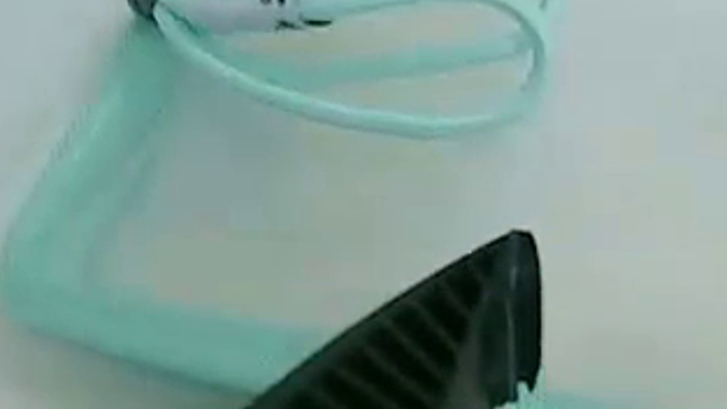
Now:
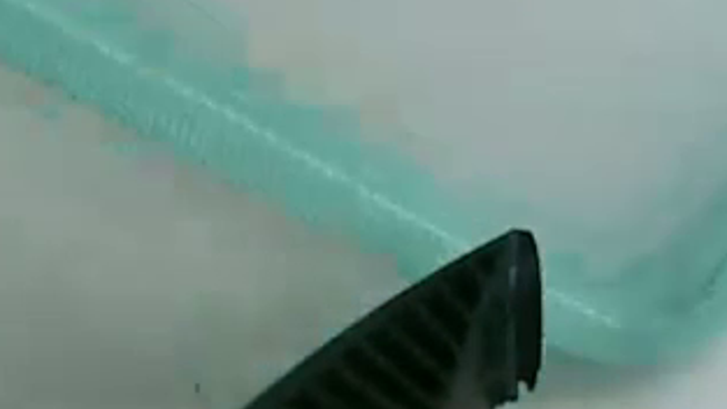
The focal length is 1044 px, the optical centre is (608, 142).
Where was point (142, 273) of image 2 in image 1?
hidden
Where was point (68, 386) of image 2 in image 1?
out of view
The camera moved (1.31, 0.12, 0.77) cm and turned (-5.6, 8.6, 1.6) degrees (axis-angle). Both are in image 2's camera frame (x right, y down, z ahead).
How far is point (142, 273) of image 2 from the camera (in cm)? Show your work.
Same point in image 1: hidden, so can't triangulate
Depth ≈ 18.7 cm
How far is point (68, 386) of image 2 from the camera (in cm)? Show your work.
Same point in image 1: out of view, so can't triangulate
Depth ≈ 17.9 cm
